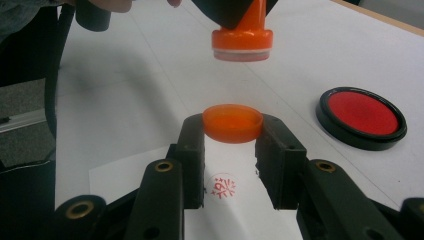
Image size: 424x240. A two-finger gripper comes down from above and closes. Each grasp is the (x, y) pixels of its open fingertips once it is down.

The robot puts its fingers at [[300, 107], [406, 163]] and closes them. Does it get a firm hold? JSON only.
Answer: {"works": false, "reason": "slips"}

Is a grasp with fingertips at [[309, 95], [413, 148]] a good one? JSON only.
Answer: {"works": true}

